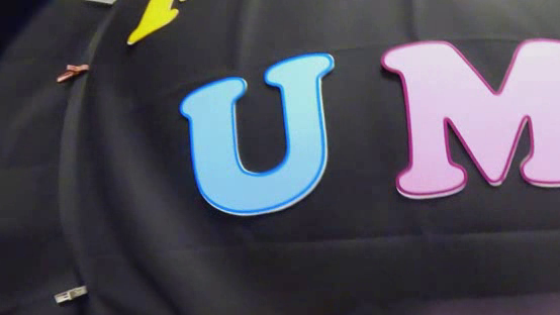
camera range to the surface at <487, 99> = 0.44 m
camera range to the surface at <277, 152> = 0.59 m
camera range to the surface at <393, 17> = 0.53 m
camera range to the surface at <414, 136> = 0.49 m
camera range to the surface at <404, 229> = 0.47 m
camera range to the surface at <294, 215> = 0.56 m
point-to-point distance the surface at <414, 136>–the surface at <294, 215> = 0.25 m
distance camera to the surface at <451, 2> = 0.49 m
